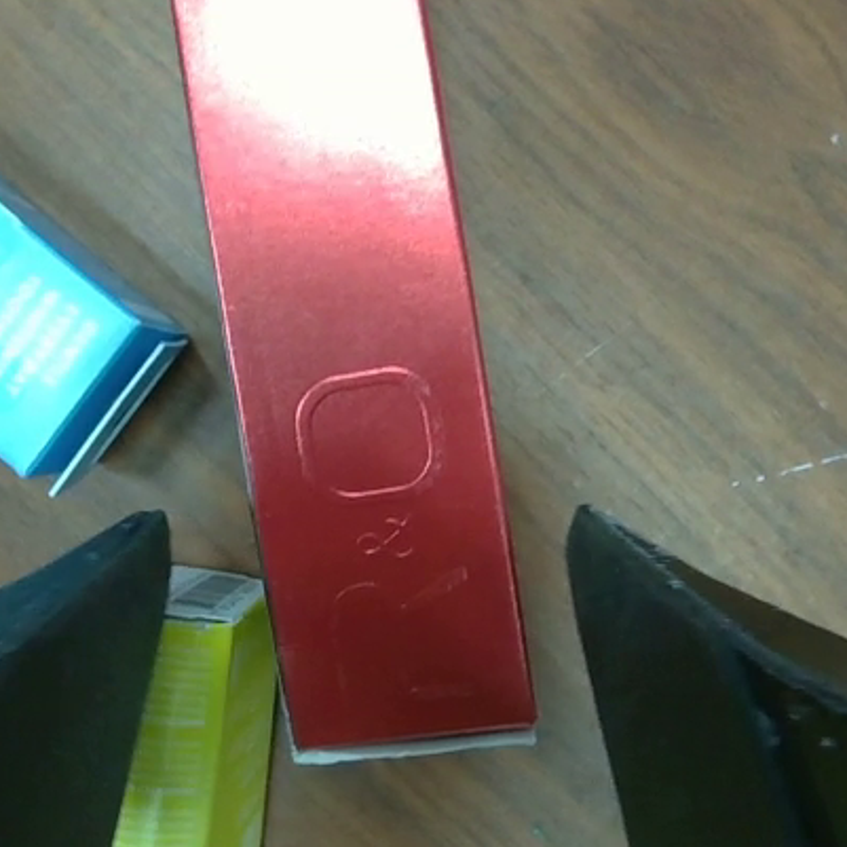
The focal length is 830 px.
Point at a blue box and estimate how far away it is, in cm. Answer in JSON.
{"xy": [11, 326], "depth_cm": 14.9}
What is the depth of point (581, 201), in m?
0.176
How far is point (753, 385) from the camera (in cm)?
17.6
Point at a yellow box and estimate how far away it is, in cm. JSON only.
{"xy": [191, 829], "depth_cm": 14.2}
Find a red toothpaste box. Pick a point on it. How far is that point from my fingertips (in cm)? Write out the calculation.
Where the fingertips would meet: at (365, 529), depth ≈ 14.9 cm
Red toothpaste box: at (298, 3), depth ≈ 12.7 cm
Ahead = object depth − fingertip depth = 12.7 − 14.9 = -2.2 cm
Right of the fingertips ≈ -1.0 cm
Down from the fingertips ≈ -8.4 cm
Straight-line distance = √(ahead² + right² + down²) = √((-2.2)² + (-1.0)² + (-8.4)²) = 8.7 cm
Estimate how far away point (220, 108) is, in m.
0.129
